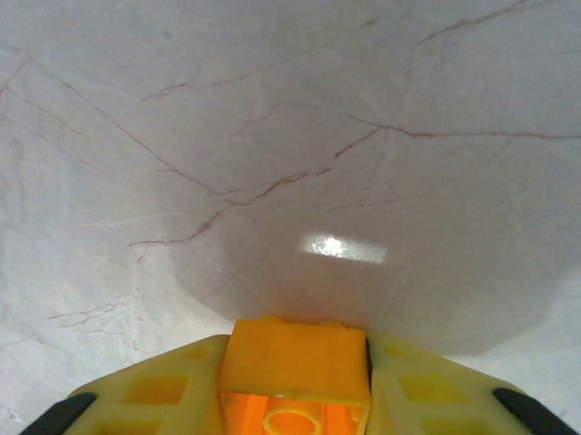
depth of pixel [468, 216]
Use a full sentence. The distance from the camera to pixel [468, 216] comes out to 7.0 centimetres.
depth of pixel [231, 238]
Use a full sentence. The distance from the camera to pixel [231, 238] comes out to 8.5 centimetres.
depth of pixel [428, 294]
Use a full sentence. The distance from the camera to pixel [428, 294] comes out to 8.2 centimetres.
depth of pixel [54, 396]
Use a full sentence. The distance from the camera to pixel [54, 396] comes out to 14.6 centimetres.
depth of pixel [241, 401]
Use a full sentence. The distance from the camera to pixel [241, 401] comes out to 8.3 centimetres.
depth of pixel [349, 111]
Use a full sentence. The distance from the camera to pixel [349, 111] comes out to 6.5 centimetres.
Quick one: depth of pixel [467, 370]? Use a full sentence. From the viewpoint of this photo, pixel [467, 370] is 6.9 centimetres away.
